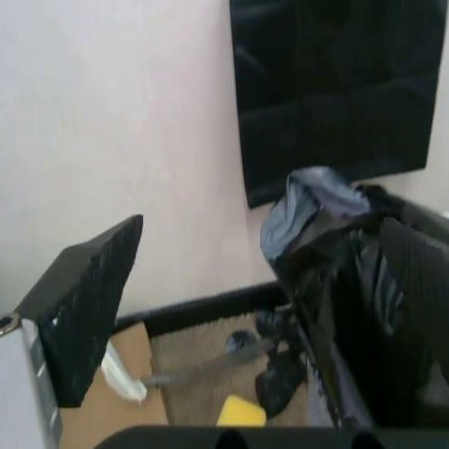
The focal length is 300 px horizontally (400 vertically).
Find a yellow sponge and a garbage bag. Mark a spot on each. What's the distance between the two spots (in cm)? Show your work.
Yellow sponge: pixel (238, 412), depth ≈ 46.2 cm
Garbage bag: pixel (421, 304), depth ≈ 9.9 cm
Offset across the image ≈ 20.2 cm
Depth offset = 46.2 − 9.9 = 36.3 cm
Distance = √(offset across the image² + depth offset²) = √(20.2² + 36.3²) = 41.5 cm
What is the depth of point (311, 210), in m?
0.344
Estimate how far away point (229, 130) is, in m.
0.465
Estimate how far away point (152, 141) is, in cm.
45.3
